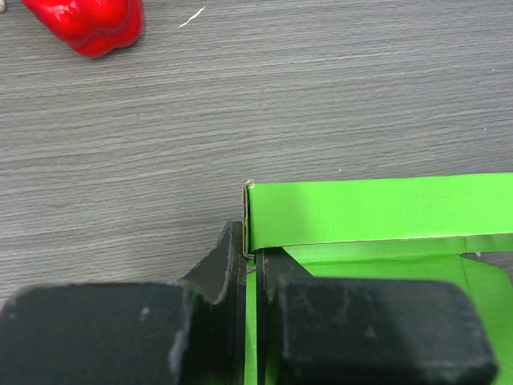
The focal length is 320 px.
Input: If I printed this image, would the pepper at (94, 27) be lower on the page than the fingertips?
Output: No.
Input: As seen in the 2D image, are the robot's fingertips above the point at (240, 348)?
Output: Yes.
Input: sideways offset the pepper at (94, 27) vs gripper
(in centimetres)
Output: Left by 8.6 centimeters.
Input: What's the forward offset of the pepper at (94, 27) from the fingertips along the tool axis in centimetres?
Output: 10.1 centimeters.
